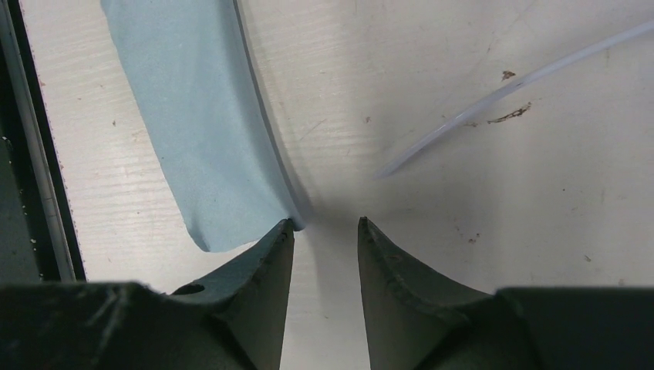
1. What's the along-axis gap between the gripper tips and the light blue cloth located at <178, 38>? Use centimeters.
7.5 cm
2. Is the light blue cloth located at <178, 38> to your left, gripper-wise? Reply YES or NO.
YES
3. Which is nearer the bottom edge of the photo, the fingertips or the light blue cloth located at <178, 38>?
the fingertips
